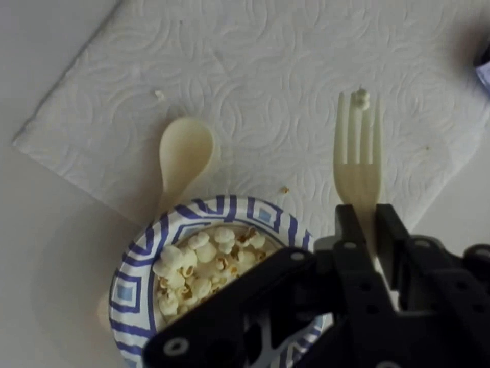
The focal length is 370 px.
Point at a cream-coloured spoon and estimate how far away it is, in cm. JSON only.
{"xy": [186, 139], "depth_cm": 26.5}
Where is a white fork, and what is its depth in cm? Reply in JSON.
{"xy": [356, 151], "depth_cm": 17.7}
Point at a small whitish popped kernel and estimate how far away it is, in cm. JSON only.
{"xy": [200, 239], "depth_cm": 27.0}
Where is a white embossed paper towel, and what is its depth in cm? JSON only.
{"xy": [249, 62], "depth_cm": 27.4}
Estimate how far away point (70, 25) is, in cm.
24.2
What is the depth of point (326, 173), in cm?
30.2
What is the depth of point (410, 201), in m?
0.33
